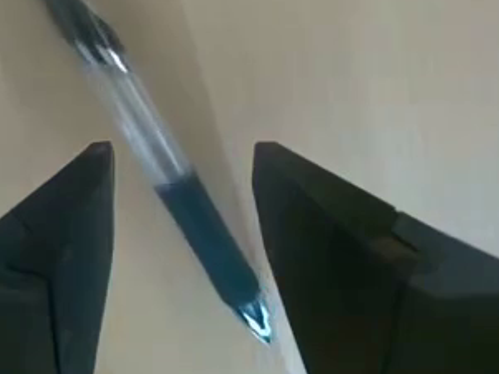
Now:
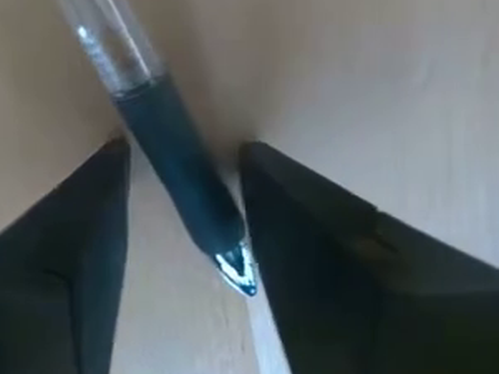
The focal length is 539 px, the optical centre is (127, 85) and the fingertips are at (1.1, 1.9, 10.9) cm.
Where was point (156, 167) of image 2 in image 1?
[189, 241]
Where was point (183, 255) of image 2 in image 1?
[221, 326]
